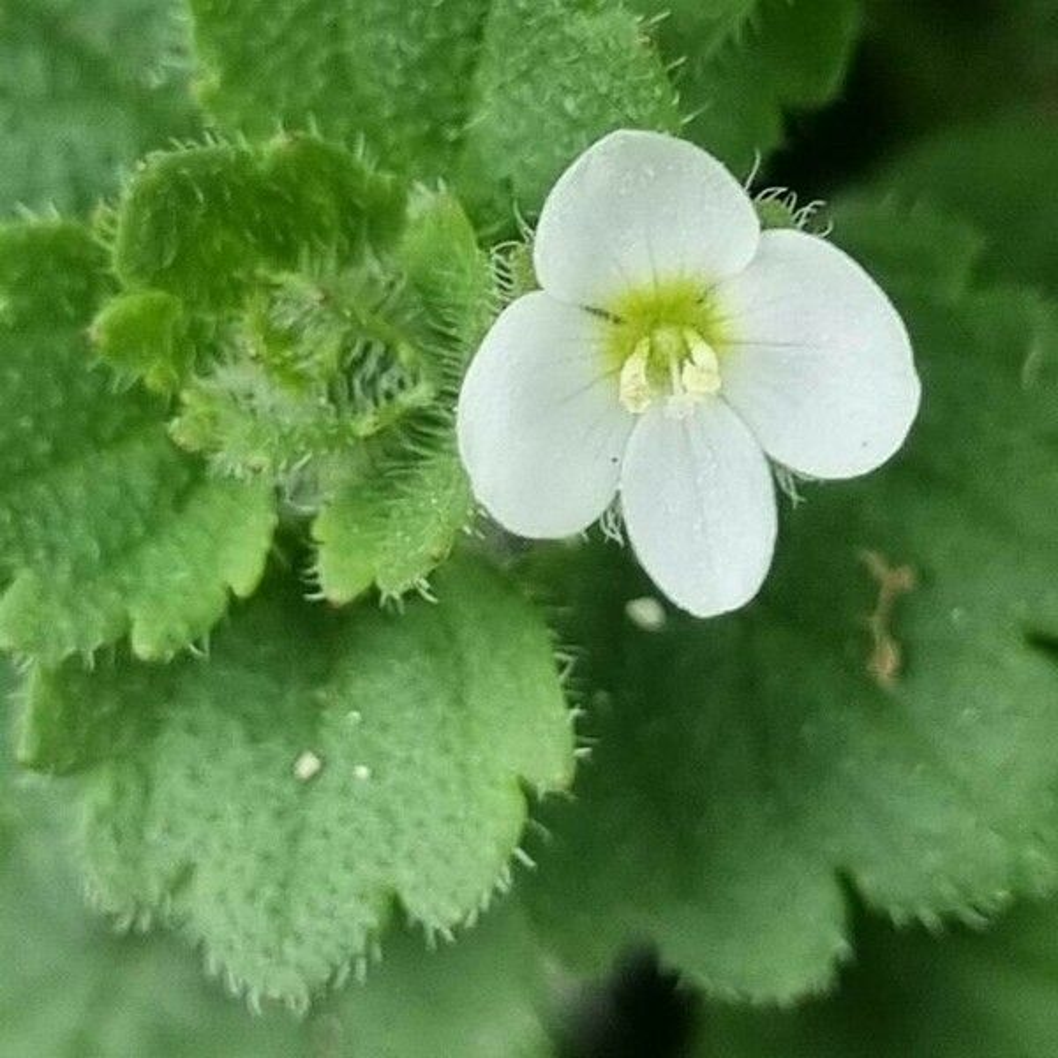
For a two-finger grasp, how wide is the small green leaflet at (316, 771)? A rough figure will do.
1 cm
